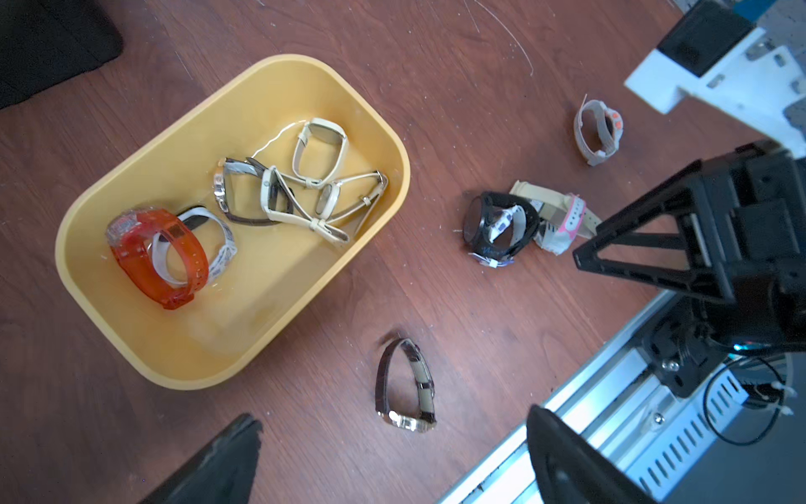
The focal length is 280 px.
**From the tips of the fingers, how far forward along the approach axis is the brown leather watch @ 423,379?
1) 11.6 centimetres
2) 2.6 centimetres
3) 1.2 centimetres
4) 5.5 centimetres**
1)

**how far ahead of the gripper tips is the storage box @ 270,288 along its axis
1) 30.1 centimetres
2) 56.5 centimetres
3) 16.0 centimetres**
3)

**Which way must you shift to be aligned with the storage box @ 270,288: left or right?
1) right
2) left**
2)

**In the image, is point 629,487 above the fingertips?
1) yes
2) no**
2)

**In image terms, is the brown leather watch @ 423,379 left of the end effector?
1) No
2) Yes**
1)

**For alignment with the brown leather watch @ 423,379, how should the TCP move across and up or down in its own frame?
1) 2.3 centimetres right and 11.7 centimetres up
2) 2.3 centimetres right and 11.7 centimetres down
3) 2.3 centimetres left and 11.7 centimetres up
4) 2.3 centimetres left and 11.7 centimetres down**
2)

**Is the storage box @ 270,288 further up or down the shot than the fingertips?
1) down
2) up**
2)

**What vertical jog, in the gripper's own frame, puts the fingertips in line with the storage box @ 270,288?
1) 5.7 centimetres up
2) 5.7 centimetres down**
2)

